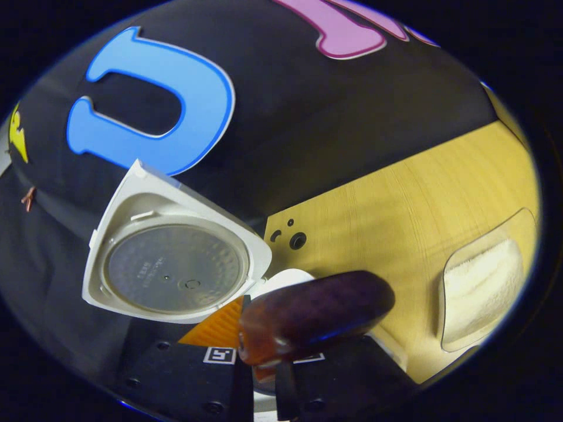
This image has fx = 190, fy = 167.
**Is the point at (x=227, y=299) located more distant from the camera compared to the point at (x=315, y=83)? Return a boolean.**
true

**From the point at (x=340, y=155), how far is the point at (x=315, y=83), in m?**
0.173 meters

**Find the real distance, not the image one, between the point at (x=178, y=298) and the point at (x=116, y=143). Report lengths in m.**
0.287 meters

